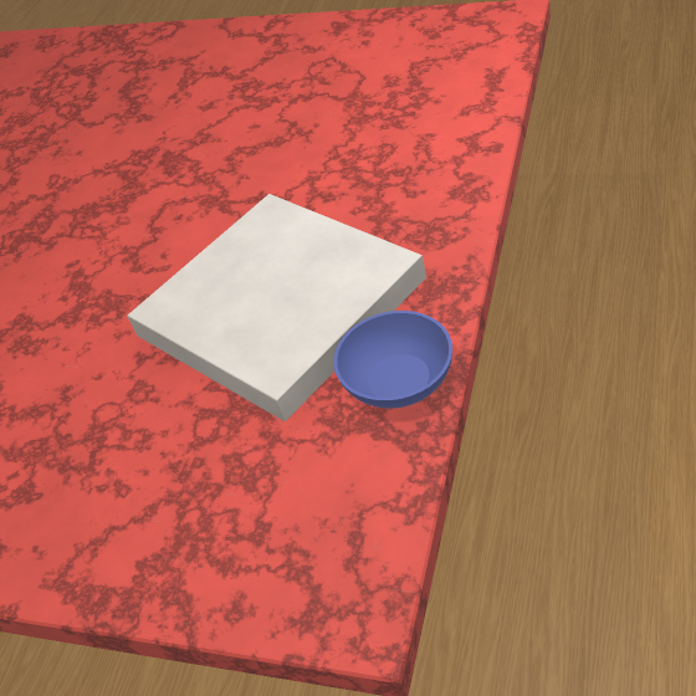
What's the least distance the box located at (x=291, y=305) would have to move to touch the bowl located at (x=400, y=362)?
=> 0.7 cm
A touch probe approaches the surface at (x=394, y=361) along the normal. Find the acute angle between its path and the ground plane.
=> 88 deg
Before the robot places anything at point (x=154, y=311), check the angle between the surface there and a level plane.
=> 0 deg
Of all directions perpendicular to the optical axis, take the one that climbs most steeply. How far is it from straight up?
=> 46 deg
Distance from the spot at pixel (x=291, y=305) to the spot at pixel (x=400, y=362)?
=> 11.7 cm
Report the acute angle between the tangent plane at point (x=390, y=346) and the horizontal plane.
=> 40 deg
